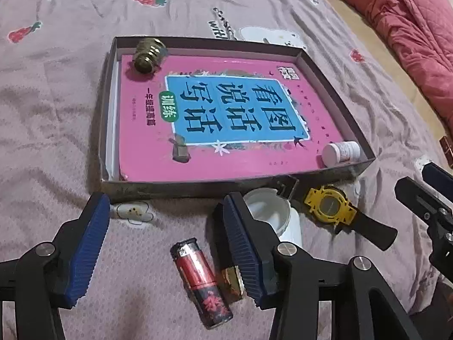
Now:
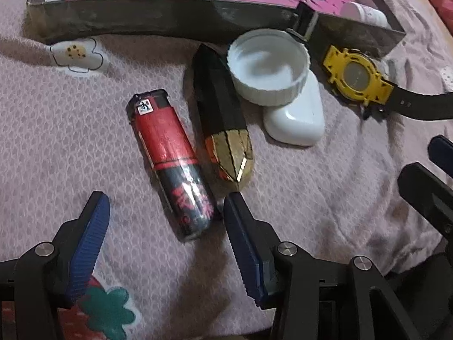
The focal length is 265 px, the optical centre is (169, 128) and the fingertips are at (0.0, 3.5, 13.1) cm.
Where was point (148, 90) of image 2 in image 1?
[184, 238]
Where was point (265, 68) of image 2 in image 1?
[262, 215]
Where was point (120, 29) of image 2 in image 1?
[164, 196]
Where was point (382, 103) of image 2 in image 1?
[348, 224]
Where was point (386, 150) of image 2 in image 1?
[353, 253]
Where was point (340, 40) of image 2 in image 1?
[320, 178]
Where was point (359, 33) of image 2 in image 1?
[334, 171]
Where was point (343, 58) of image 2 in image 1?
[320, 194]
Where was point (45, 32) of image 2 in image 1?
[109, 195]
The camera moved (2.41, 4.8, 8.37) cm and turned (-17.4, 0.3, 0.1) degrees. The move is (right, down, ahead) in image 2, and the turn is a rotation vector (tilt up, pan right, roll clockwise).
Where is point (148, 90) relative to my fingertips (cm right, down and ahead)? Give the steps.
In image 1: (184, 238)
Lens distortion: too large to triangulate
Estimated depth ≈ 15.2 cm
Right of the camera = (x - centre x) × depth / focal length = (148 - 169) × 15.2 / 265 = -1.2 cm
Down from the camera = (y - centre y) × depth / focal length = (90 - 128) × 15.2 / 265 = -2.2 cm
Offset = (right, down, depth) - fingertips = (-1.2, -2.2, 15.2) - (0.0, 3.5, 13.1) = (-1.2, -5.7, 2.1) cm
Between the fingers? no
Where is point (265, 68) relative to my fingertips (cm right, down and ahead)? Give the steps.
In image 1: (262, 215)
Lens distortion: too large to triangulate
Estimated depth ≈ 14.8 cm
Right of the camera ≈ 5.8 cm
Down from the camera ≈ -3.6 cm
Offset = (right, down, depth) - fingertips = (5.8, -3.6, 14.8) - (0.0, 3.5, 13.1) = (5.8, -7.1, 1.7) cm
Between the fingers? no
